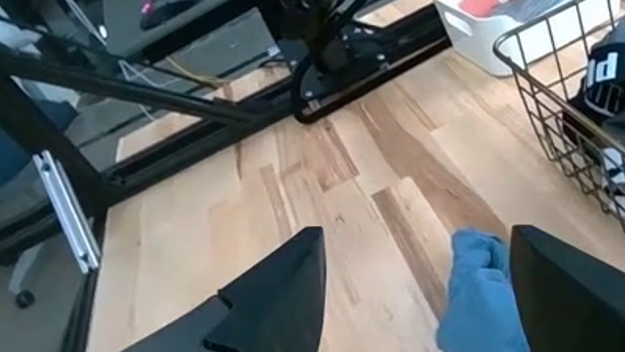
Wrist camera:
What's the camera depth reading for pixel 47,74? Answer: 60.6 centimeters.
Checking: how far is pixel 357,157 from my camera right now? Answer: 57.1 centimeters.
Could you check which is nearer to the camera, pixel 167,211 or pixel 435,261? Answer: Pixel 435,261.
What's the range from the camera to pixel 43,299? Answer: 214.3 centimeters.
